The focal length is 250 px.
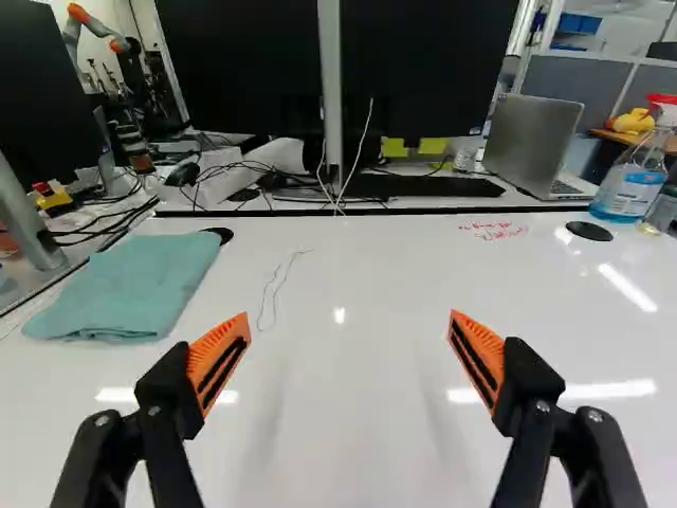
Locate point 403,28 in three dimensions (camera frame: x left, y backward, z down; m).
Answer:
(-0.119, -0.528, -0.502)

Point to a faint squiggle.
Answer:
(271, 301)

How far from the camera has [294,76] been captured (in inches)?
22.86

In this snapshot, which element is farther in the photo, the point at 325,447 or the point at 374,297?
the point at 374,297

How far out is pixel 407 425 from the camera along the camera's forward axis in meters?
0.245

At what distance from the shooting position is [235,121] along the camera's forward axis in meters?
0.658

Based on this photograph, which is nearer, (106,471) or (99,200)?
(106,471)

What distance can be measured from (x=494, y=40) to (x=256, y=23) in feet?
1.725

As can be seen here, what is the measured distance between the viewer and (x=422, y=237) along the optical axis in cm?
53.3

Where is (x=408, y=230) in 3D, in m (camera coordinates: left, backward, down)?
(-0.135, -0.558, -0.074)

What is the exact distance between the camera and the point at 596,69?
1.718 metres

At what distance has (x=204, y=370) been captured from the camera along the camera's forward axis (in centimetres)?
12.6

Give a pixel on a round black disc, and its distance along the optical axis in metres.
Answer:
[587,231], 0.550 metres

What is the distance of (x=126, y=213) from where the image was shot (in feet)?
2.289

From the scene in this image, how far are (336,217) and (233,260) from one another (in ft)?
0.839

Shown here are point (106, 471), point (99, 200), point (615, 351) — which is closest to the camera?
point (106, 471)

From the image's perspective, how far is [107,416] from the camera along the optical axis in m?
0.101

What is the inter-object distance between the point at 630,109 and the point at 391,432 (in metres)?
3.386

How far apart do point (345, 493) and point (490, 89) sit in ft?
2.724
